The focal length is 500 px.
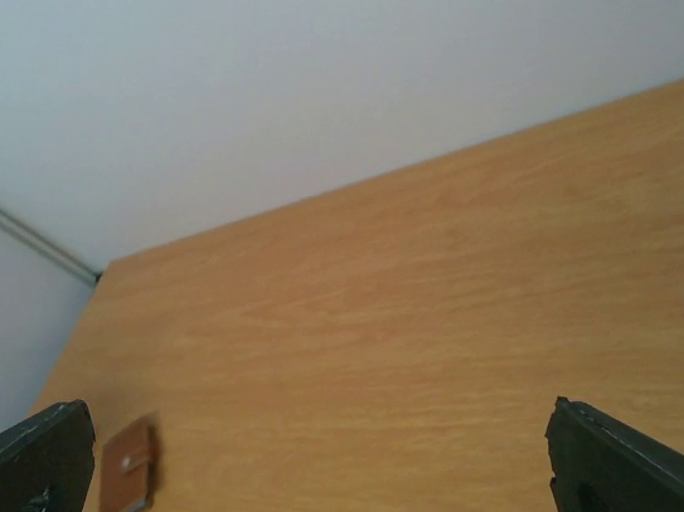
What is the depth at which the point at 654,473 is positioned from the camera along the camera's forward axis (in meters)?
0.069

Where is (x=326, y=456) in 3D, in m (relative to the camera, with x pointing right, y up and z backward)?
(-0.013, -0.171, -0.423)

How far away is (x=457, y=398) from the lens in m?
0.392

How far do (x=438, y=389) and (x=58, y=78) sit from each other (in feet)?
1.838

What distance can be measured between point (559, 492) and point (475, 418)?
0.298m

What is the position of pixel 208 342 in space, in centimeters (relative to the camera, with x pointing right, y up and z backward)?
(-16.5, -10.7, -60.5)

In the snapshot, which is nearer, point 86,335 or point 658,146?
point 658,146

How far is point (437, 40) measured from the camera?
470 mm

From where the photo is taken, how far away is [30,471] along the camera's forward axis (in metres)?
0.074

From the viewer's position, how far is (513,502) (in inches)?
12.95

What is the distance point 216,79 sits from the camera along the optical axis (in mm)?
546

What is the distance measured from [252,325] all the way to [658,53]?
483 millimetres

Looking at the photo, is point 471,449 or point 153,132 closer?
point 471,449

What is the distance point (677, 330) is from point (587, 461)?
31.3cm

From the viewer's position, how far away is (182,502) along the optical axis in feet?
1.569

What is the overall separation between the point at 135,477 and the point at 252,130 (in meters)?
0.412

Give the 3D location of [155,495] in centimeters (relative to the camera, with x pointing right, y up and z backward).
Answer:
(-19.4, -24.9, -50.3)

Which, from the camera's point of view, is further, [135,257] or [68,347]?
[135,257]

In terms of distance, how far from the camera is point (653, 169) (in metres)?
0.419

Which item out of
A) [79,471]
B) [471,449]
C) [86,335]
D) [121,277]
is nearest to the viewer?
[79,471]

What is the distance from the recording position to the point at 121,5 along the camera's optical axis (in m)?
0.489

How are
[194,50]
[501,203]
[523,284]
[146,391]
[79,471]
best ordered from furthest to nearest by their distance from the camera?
[146,391], [194,50], [501,203], [523,284], [79,471]

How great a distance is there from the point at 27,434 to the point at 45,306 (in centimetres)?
94.3
